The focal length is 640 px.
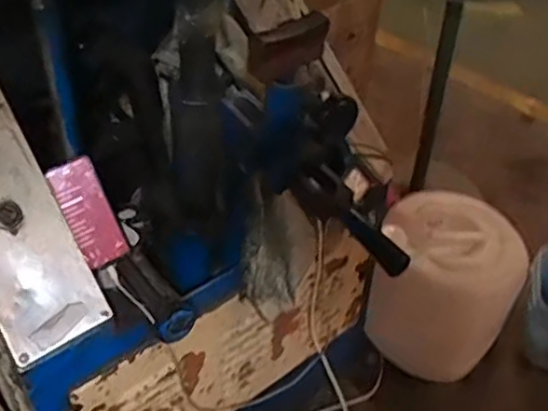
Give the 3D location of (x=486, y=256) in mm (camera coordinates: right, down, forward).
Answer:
(443, 104, 1380)

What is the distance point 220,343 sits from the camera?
1012 millimetres

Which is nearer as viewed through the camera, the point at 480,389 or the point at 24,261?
the point at 24,261

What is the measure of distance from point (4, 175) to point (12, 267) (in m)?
0.116

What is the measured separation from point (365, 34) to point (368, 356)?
73.9 centimetres

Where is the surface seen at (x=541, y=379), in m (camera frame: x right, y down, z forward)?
(0.619, 0.399, 1.572)

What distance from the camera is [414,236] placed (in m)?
1.397

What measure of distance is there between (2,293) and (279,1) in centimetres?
59.6

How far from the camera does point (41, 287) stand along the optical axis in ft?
2.622

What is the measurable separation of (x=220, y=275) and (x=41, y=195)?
0.946ft

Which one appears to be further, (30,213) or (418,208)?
(418,208)

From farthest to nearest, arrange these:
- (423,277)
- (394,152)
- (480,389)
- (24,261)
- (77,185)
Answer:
(394,152), (480,389), (423,277), (77,185), (24,261)

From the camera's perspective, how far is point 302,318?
1128 millimetres

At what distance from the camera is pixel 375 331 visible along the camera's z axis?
4.936 feet

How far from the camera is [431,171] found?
1.912 metres

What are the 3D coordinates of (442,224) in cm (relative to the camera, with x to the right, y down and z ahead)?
(36.1, 3.7, 141.4)

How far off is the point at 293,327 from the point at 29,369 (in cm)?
48.5

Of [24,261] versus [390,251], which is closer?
[390,251]

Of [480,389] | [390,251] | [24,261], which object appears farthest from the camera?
[480,389]

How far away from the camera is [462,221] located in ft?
4.656

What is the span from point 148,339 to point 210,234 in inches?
7.42

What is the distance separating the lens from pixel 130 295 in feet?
2.947

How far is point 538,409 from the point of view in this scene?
1595 mm
